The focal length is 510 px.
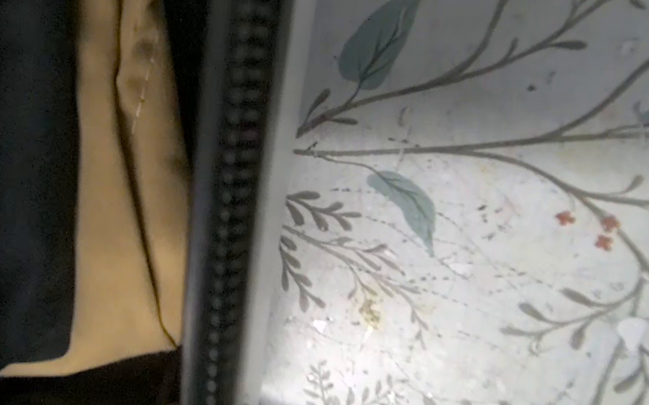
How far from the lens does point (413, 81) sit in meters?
0.15

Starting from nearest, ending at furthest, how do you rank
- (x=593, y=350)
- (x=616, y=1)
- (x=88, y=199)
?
(x=88, y=199) → (x=616, y=1) → (x=593, y=350)

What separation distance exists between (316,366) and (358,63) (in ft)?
0.30

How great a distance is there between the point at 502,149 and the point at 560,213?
0.071 ft

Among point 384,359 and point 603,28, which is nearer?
point 603,28

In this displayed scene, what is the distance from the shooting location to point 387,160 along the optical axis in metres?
0.16

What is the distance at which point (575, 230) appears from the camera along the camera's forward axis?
0.16 m

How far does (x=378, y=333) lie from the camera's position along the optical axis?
0.17 m

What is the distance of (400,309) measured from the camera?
0.552ft

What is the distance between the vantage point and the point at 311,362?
0.18m

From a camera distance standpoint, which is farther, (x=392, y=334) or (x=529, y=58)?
(x=392, y=334)

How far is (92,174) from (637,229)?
140 millimetres

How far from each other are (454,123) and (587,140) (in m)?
0.03

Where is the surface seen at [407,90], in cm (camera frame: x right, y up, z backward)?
(2.1, 3.0, -15.0)

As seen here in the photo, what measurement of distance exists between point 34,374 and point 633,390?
0.527 feet

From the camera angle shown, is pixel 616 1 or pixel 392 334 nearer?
pixel 616 1

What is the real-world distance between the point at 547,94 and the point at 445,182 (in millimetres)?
33

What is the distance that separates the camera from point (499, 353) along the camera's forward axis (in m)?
0.17

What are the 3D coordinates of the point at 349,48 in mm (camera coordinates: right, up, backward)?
(6, 42, -148)

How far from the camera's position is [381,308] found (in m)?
0.17

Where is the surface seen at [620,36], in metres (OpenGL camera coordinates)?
(0.070, 0.039, -0.141)

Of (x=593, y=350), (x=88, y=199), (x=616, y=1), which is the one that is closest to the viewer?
(x=88, y=199)

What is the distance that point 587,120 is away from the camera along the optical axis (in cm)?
14.8
